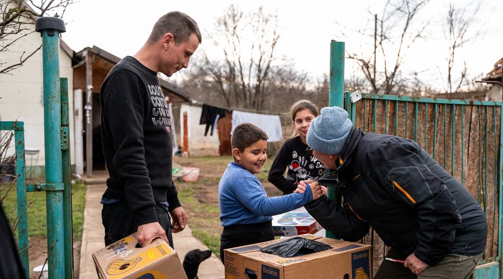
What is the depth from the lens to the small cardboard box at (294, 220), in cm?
310.5
